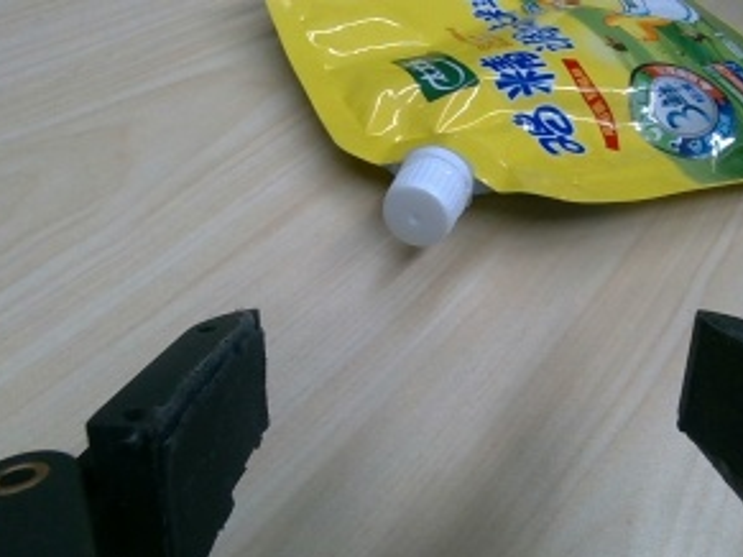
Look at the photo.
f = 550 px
**Were this image turned on its side clockwise, would the yellow pouch be shown above or below the white cap at (427, 198)?**
Below

**Moving sideways at a steady speed, the yellow pouch would exit the picture slowest by heading which way, right or left?**
Left

**Once the picture is rotated 180 degrees, which would have the smaller top-origin y pixel value, the white cap at (427, 198) or the yellow pouch?**
The white cap

**Were the photo printed and hung upside down on a wall, which of the white cap at (427, 198) or the yellow pouch would be seen nearer the floor?**
The yellow pouch

